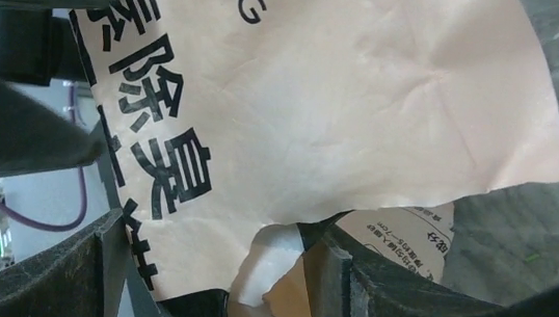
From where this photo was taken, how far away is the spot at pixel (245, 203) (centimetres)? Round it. Roughly 12 centimetres from the viewpoint.
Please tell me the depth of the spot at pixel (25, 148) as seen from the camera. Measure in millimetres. The camera is 164 millimetres from the spot at pixel (25, 148).
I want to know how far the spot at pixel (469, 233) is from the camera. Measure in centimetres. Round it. The spot at pixel (469, 233) sits about 23 centimetres away.
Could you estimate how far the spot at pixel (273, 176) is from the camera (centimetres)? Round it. Estimated at 12 centimetres.
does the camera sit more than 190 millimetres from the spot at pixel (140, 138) no
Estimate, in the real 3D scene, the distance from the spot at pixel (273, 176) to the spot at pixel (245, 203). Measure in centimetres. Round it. Close to 1 centimetre.
